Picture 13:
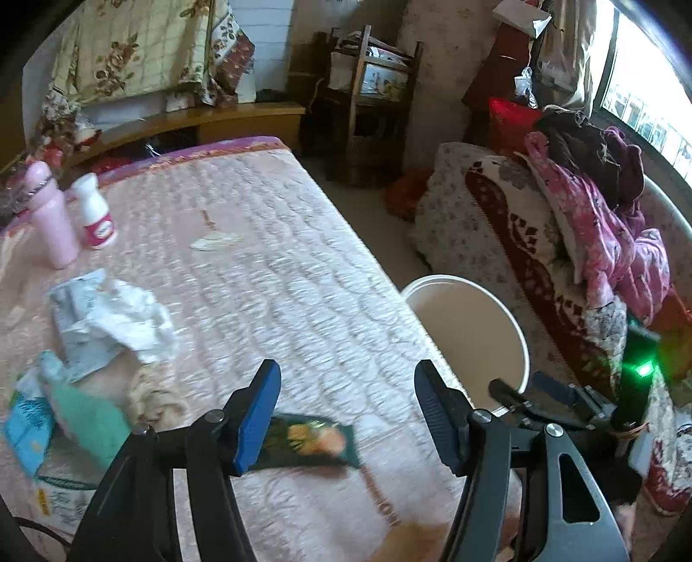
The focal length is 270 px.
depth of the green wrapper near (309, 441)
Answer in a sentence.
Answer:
In camera coordinates, the green wrapper near (309, 441) has a depth of 15.9 cm.
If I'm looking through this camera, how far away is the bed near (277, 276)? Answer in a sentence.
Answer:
As far as I can tell, the bed near (277, 276) is 28.2 cm from the camera.
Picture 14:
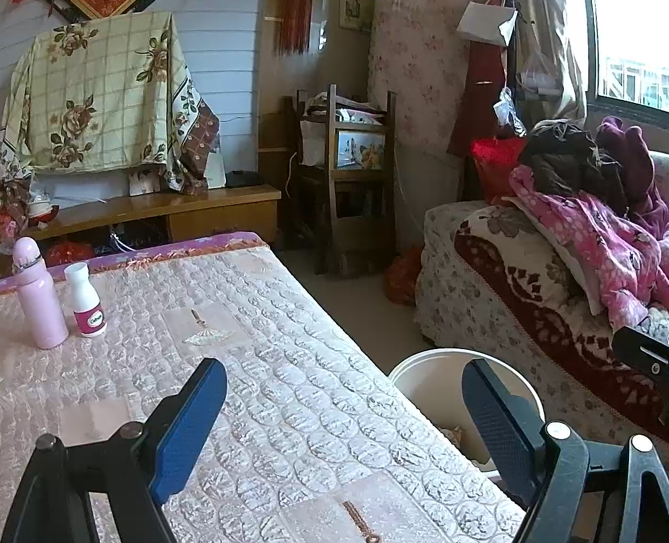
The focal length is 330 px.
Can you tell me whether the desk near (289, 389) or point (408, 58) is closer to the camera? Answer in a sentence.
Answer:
Measured from the camera, the closer of the desk near (289, 389) and point (408, 58) is the desk near (289, 389).
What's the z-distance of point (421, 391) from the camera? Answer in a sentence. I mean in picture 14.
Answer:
In camera coordinates, point (421, 391) has a depth of 56.9 cm.
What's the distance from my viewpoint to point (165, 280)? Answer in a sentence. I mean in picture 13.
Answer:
Seen from the camera, point (165, 280) lies at a depth of 25.0 cm.
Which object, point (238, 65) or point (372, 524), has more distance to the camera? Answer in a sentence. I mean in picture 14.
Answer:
Comparing point (238, 65) with point (372, 524), the object at greater depth is point (238, 65).
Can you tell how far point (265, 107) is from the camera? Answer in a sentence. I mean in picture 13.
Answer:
The distance from the camera to point (265, 107) is 103.5 cm.
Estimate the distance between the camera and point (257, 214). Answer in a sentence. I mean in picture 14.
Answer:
From where the picture was taken, point (257, 214) is about 151.7 cm away.
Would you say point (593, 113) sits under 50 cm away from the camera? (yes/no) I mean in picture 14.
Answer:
no
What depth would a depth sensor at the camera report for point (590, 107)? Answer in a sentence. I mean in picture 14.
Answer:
Measured from the camera, point (590, 107) is 109.8 cm away.
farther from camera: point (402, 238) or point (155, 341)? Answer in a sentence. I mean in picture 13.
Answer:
Given point (402, 238) and point (155, 341), the farther one from the lens is point (402, 238).
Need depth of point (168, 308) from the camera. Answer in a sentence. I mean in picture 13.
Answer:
Point (168, 308) has a depth from the camera of 22.9 cm.
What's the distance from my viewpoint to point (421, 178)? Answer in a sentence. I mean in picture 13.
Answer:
The estimated depth of point (421, 178) from the camera is 116.5 cm.
